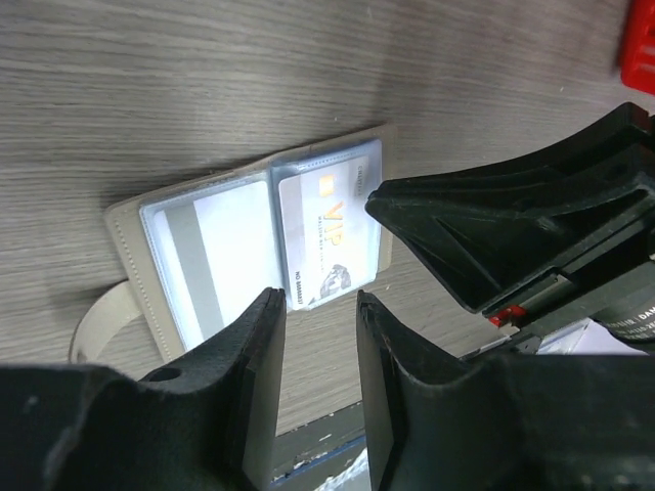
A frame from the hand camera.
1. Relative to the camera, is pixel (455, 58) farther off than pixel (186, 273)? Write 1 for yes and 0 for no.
1
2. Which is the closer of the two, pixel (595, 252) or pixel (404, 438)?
Pixel (404, 438)
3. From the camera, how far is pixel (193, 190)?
18.0 cm
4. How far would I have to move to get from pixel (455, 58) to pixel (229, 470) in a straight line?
24.6 cm
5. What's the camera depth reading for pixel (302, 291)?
24.1 cm
